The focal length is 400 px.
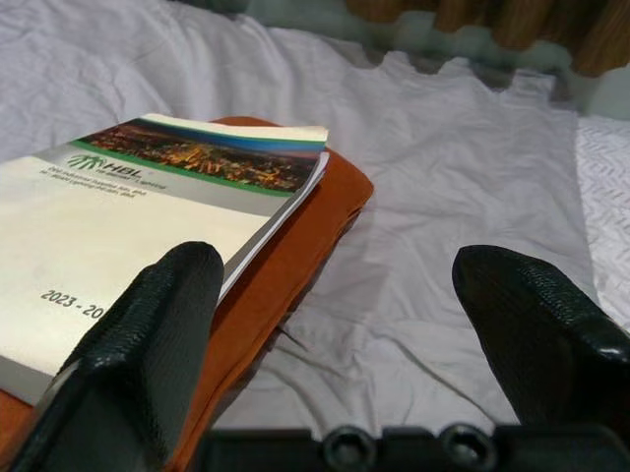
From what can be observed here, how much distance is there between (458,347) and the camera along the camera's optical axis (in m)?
0.33

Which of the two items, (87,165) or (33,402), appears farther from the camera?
(87,165)

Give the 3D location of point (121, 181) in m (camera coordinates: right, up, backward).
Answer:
(-0.144, 0.038, -0.293)

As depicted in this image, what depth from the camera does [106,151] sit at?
328 mm

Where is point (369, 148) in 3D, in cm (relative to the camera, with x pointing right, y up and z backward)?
(8.4, 13.0, -61.9)

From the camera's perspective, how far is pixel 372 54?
34.15 inches

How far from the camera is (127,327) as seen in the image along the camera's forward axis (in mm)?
63

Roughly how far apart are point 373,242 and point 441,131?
31.8cm

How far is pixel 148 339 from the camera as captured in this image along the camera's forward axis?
6.3 centimetres

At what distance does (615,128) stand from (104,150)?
0.92 meters

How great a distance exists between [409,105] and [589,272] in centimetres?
41.2

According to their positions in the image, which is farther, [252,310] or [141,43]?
[141,43]

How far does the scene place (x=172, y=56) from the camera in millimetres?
752

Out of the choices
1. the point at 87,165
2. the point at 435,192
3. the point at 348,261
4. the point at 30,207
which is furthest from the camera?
the point at 435,192

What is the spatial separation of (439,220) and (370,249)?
11.7cm

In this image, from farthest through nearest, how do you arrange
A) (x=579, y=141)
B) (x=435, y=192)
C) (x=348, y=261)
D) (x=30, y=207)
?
(x=579, y=141), (x=435, y=192), (x=348, y=261), (x=30, y=207)

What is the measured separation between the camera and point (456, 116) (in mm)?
717

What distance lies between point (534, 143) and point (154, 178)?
0.63 meters

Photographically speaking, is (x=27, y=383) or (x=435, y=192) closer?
(x=27, y=383)

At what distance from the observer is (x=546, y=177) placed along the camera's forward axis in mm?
604

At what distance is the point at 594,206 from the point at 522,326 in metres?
0.65

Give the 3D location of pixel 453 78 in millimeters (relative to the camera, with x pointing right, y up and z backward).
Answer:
(288, 322, -825)

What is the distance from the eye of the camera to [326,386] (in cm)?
29.7
